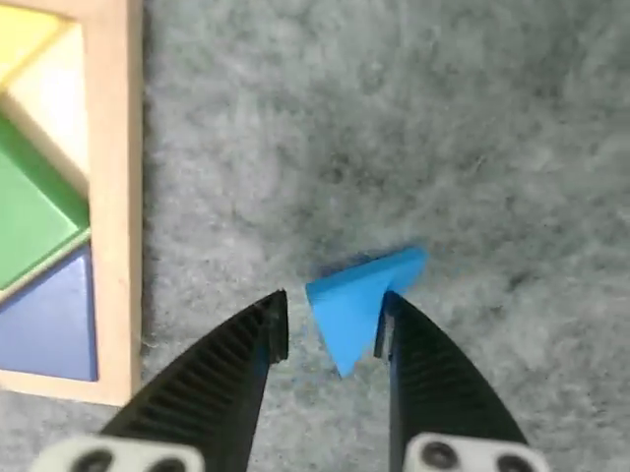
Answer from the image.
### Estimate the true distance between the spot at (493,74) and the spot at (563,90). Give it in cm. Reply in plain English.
It's about 1.6 cm.

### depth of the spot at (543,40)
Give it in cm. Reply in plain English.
9.6 cm.

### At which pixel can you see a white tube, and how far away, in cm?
This image doesn't seem to have a white tube in it.

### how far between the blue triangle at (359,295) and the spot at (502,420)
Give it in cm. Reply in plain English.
I get 4.5 cm.

